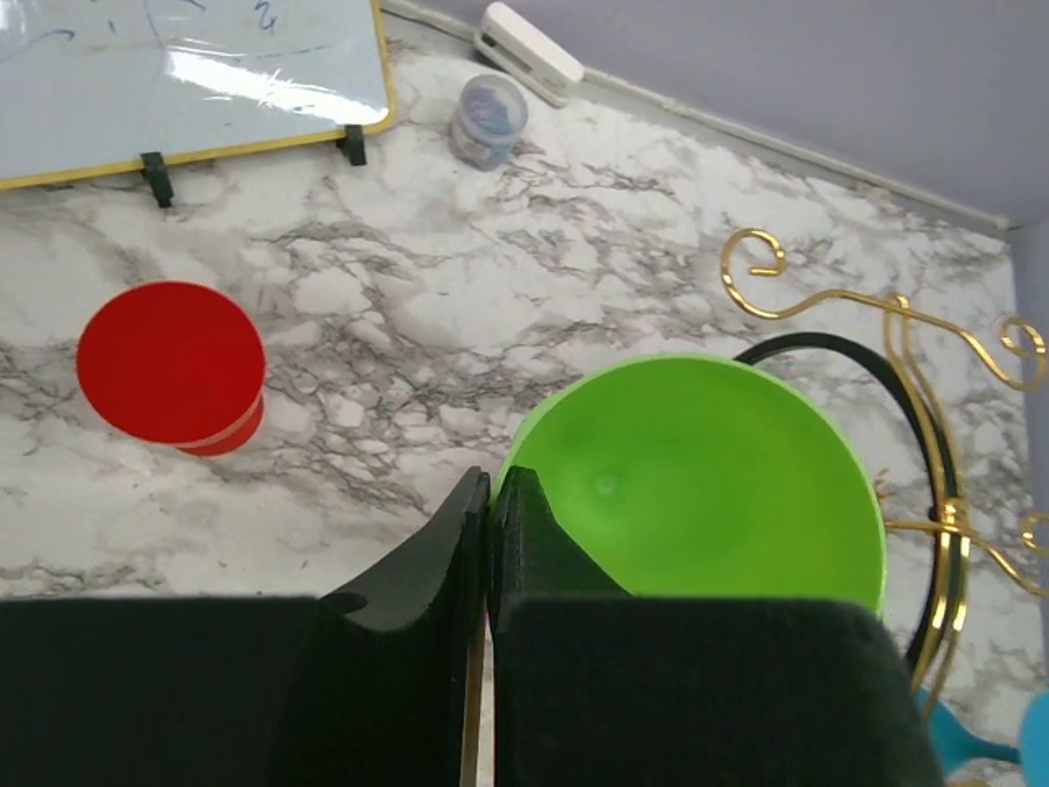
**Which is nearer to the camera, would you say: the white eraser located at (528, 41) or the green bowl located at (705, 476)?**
the green bowl

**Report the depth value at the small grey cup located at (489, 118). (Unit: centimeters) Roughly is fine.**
around 53 cm

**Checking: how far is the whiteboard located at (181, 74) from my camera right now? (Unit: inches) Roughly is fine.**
around 17 in

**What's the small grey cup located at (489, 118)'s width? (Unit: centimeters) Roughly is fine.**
around 6 cm

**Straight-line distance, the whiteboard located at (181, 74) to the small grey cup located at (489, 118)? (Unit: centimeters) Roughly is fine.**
around 23 cm

